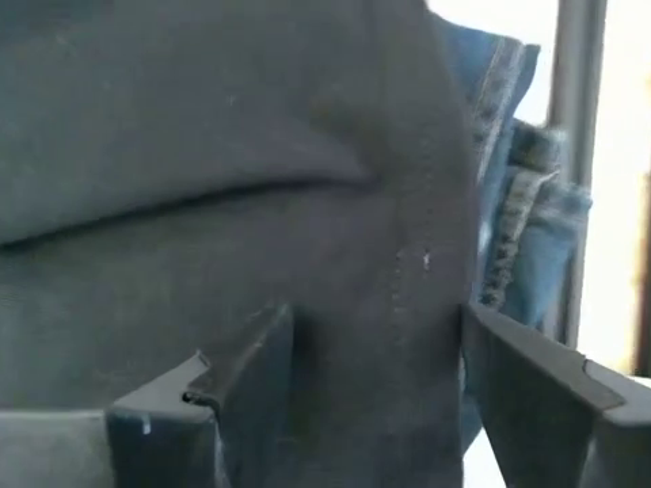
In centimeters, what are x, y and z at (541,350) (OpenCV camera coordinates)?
(3.8, 1.9, 7.7)

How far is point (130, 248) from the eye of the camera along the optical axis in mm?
133

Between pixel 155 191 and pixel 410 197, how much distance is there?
0.072 metres

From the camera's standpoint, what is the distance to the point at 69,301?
136 millimetres

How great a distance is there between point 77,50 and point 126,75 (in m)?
0.019

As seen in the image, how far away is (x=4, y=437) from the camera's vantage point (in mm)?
35

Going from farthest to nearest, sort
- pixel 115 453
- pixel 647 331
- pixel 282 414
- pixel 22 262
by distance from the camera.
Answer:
pixel 647 331 → pixel 22 262 → pixel 282 414 → pixel 115 453

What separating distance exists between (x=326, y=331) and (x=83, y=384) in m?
0.079

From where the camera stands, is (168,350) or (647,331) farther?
(647,331)

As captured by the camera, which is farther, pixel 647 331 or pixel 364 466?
pixel 647 331

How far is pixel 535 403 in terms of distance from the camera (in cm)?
7.3

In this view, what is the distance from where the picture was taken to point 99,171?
0.429ft

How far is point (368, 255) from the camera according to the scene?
4.48 inches

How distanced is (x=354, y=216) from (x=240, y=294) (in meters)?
0.038

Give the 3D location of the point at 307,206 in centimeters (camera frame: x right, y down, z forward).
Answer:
(-0.5, -1.0, 12.0)

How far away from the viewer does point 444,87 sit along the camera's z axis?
0.371 feet

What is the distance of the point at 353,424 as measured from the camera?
0.111 meters

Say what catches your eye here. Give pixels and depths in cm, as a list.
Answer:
- dark cloth (238, 204): 12.5 cm
